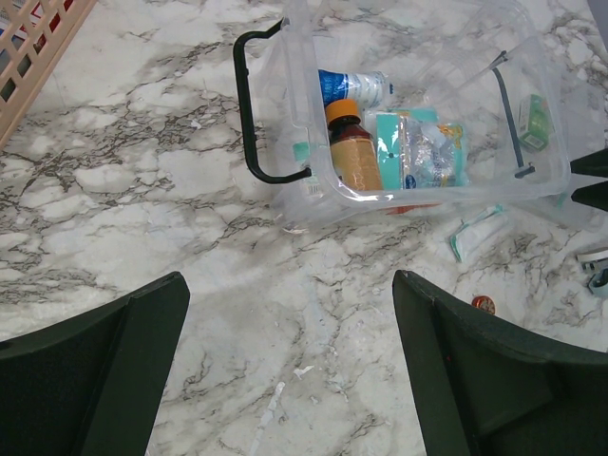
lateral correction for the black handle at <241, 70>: 3.5 centimetres to the left.
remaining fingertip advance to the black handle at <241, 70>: 15.9 centimetres.
